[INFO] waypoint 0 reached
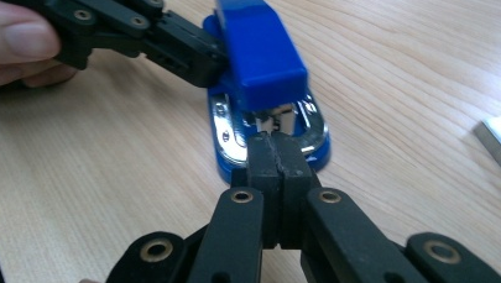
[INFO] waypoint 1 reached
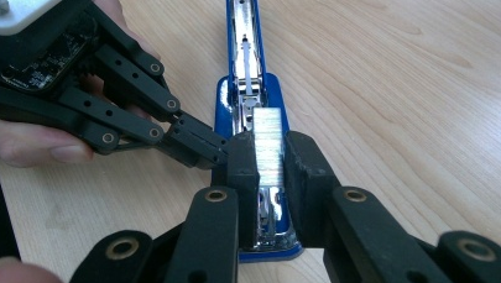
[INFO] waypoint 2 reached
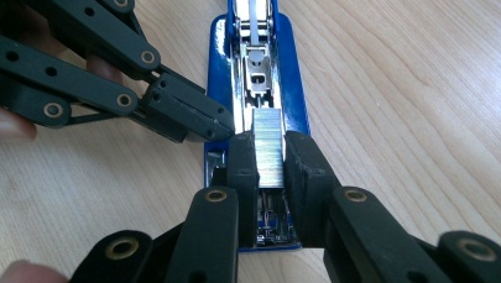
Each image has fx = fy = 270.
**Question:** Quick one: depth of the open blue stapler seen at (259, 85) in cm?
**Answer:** Around 12.0 centimeters.

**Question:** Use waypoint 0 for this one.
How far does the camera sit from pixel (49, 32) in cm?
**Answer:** The camera is 10.5 centimeters from pixel (49, 32).

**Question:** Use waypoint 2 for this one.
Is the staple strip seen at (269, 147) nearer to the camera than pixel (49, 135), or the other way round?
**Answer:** Should be the staple strip seen at (269, 147).

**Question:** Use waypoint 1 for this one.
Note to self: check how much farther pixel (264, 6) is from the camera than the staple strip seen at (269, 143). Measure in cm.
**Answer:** About 16.7 centimeters further away.

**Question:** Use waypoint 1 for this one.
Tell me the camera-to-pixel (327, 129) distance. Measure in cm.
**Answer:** Roughly 19.9 centimeters from the viewpoint.

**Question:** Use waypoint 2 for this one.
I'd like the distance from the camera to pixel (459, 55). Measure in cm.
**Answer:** It's 16.9 centimeters away.

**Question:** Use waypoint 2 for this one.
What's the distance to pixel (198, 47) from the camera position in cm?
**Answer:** Maybe 16.6 centimeters.

